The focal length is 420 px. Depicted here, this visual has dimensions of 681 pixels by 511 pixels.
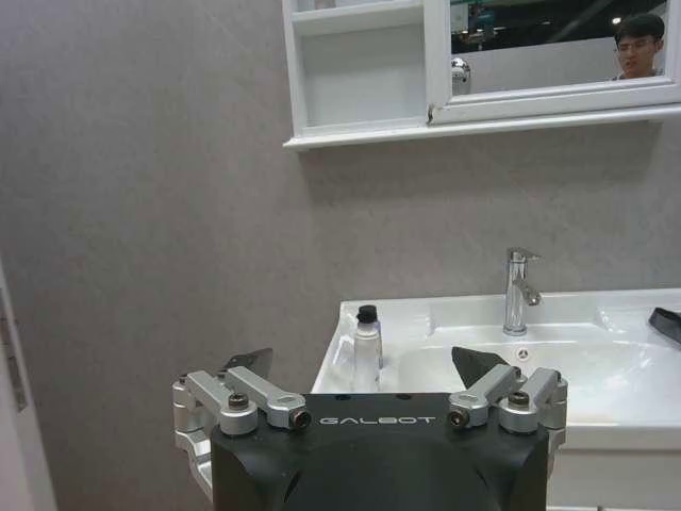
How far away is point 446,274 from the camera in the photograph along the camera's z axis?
968 millimetres

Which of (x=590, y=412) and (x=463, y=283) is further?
(x=463, y=283)

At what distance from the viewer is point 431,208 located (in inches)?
37.03

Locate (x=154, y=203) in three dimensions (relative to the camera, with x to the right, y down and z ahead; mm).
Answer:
(-455, -136, 1010)

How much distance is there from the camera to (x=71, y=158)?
3.311ft

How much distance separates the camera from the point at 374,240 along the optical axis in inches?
38.17

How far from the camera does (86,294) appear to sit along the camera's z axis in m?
1.08

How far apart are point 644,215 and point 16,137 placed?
1472mm

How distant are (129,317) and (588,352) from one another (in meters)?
1.08

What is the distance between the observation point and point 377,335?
65.8cm

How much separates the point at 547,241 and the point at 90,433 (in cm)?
131.3

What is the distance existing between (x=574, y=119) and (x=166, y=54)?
867mm

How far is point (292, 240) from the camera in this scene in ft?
3.25

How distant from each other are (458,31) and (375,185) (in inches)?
13.45

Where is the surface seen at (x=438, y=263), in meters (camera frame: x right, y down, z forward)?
(0.223, 0.008, 0.965)

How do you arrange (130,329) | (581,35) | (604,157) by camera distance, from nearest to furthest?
1. (581,35)
2. (604,157)
3. (130,329)

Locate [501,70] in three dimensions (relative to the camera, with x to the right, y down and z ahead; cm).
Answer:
(30.7, -36.4, 79.9)

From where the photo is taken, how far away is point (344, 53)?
88.7 cm

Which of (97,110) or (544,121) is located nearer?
(544,121)

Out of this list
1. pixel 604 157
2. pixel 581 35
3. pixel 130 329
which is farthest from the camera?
pixel 130 329

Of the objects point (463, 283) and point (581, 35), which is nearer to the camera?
point (581, 35)

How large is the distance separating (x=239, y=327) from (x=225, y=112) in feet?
1.70

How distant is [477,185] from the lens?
92.0 cm
